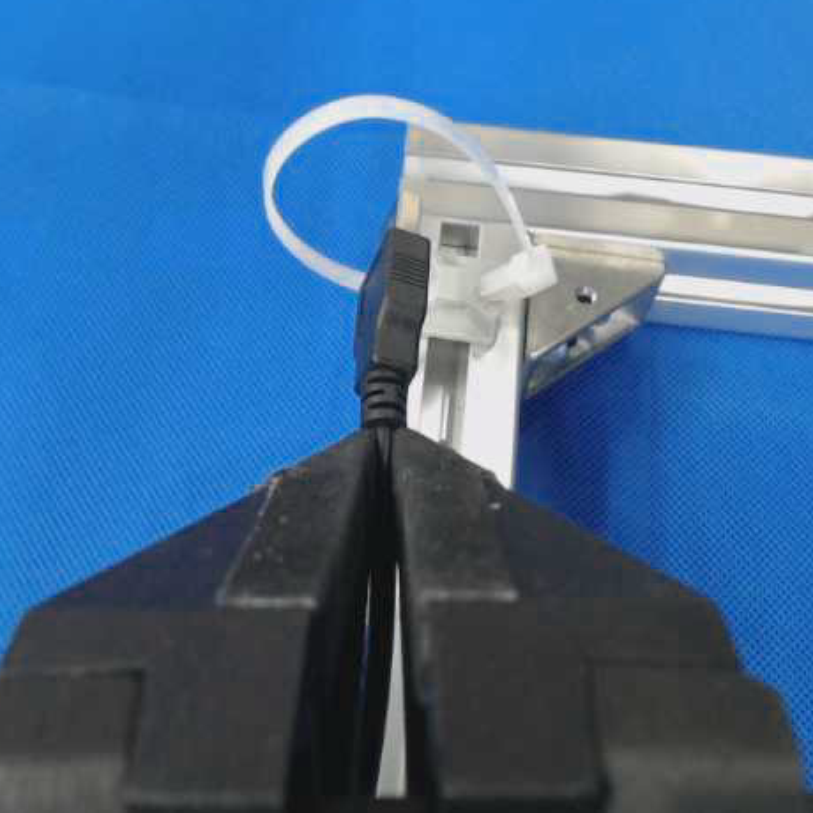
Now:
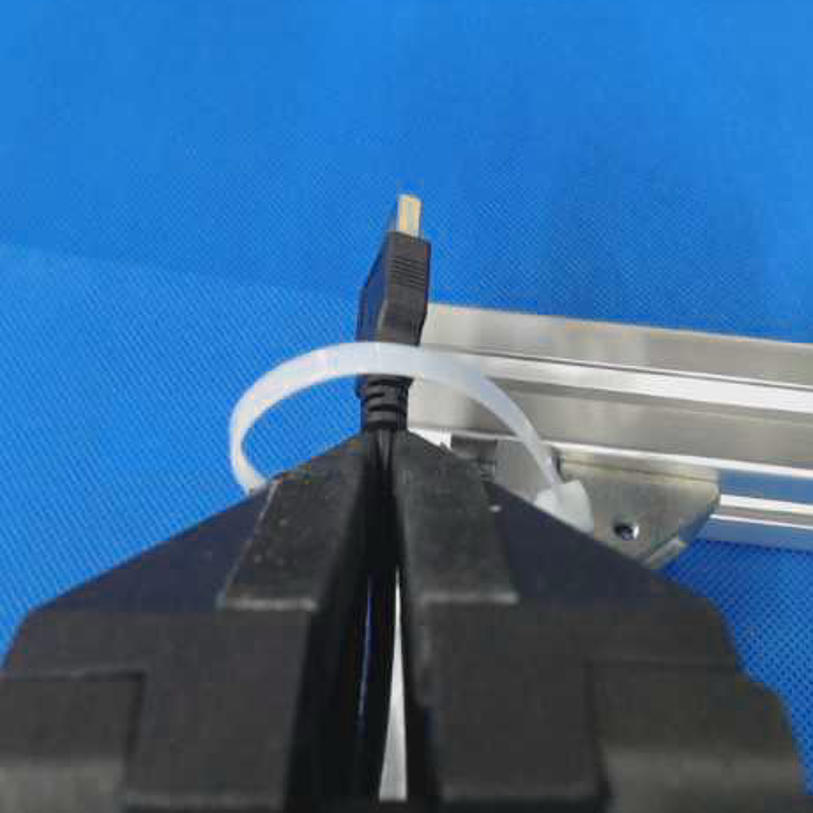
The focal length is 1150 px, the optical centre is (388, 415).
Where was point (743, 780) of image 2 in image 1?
on the gripper
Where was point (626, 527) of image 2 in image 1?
[586, 296]
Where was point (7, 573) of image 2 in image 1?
[79, 345]
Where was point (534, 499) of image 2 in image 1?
[508, 265]
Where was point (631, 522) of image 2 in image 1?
[590, 292]
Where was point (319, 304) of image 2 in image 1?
[336, 137]
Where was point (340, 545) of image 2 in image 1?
on the gripper
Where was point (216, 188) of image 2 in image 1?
[248, 43]
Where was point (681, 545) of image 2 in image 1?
[633, 322]
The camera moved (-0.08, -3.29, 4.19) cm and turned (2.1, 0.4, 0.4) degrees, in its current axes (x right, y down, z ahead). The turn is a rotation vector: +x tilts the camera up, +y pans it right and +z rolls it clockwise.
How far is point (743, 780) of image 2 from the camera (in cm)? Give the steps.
In image 1: it moves with the camera, so can't triangulate
Depth ≈ 7.7 cm
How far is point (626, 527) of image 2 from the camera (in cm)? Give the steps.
In image 1: (586, 296)
Lens distortion: small
Corrected for the turn = (586, 296) rotated by (-2.1, -0.4, -0.4) degrees = (576, 337)
Disparity in y = 337 − 527 = -190 px
Pixels from centre = 337 − 415 = -78 px
Depth = (focal length × move down − pixels from centre × move ahead) / disparity = (1150 × (-3.29) − (-78) × 4.19) / (-190) = (-3783.5 − (-326.82)) / (-190) = -3456.68 / (-190) = 18.2 cm
